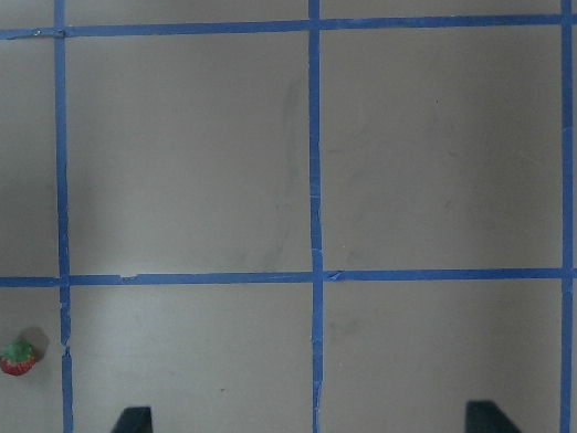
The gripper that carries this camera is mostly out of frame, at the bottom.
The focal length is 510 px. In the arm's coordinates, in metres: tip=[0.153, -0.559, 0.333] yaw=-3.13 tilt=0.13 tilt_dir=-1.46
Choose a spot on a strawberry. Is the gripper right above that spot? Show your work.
Strawberry: pixel (18, 357)
Spot straight below the gripper: (289, 301)
Error right in the image ~ -0.250 m
Error up in the image ~ -0.043 m
Image right, in the arm's axes = (cos(yaw), sin(yaw)) = (cos(-3.13), sin(-3.13)) = (-1.000, -0.012)
Image up, in the arm's axes = (-sin(yaw), cos(yaw)) = (0.012, -1.000)
Move = error right * image right + error up * image up = -0.250 * (-1.000, -0.012) + (-0.043) * (0.012, -1.000) = (0.249, 0.046) m
Target = tip + move = (0.153, -0.559) + (0.249, 0.046) = (0.402, -0.513) m
Length of the move = sqrt(0.249**2 + 0.046**2) = 0.253 m
Lined up (within 0.02 m)? 0.253 >= 0.02, so no
